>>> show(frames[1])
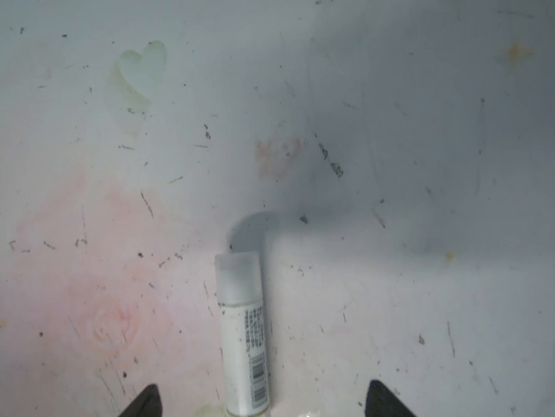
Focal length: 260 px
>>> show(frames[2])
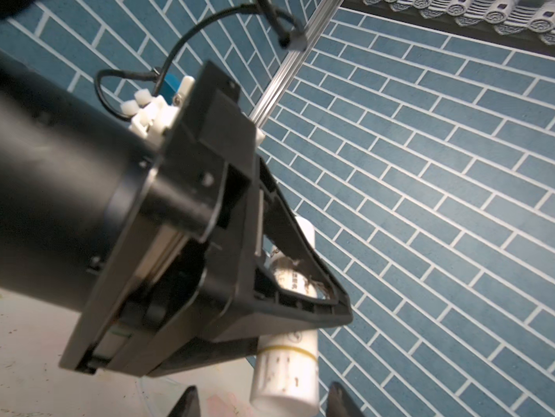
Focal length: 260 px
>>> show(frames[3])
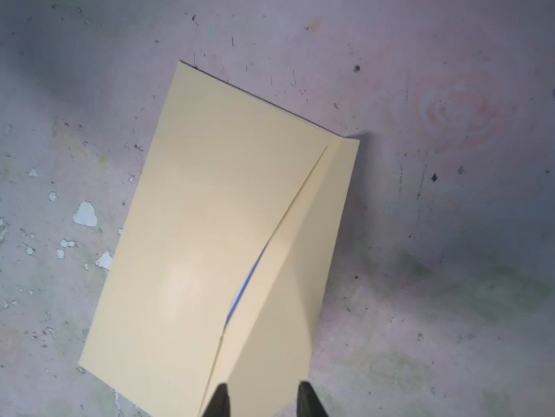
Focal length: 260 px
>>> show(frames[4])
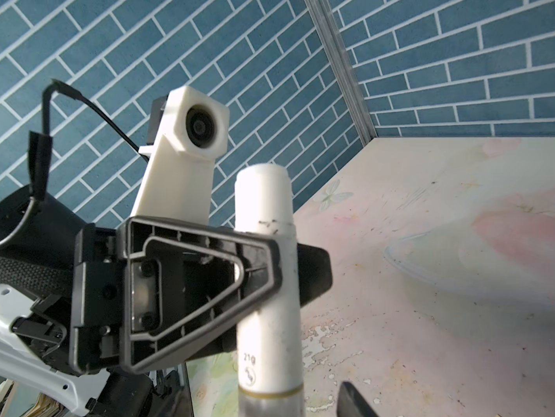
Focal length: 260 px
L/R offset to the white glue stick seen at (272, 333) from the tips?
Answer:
6 mm to the right
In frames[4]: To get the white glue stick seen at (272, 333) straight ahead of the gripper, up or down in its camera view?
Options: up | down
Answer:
up
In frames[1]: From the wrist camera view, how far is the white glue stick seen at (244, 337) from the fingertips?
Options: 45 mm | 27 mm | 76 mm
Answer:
45 mm
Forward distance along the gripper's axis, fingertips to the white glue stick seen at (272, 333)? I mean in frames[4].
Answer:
7 mm
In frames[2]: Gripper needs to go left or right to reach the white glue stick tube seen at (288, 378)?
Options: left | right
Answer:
right
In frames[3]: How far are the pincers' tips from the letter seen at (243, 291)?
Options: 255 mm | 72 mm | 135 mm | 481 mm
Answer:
72 mm
